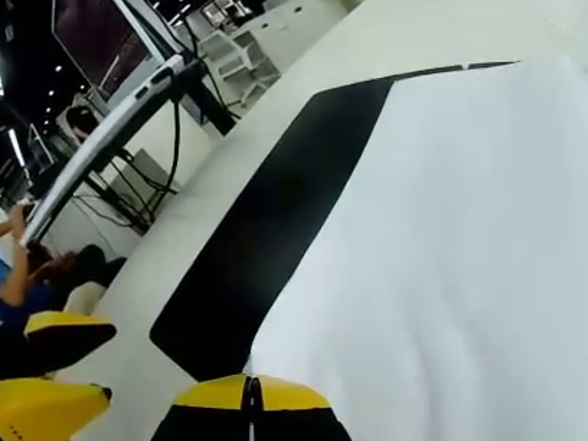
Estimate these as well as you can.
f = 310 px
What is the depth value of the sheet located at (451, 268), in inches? Approx. 4.8 inches
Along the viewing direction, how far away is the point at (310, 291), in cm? Approx. 15.7 centimeters
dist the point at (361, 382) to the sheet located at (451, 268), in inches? Approx. 2.5 inches
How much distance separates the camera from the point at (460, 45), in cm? Approx. 26.5 centimeters
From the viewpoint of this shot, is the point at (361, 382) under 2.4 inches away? No
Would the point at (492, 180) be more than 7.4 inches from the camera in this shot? No
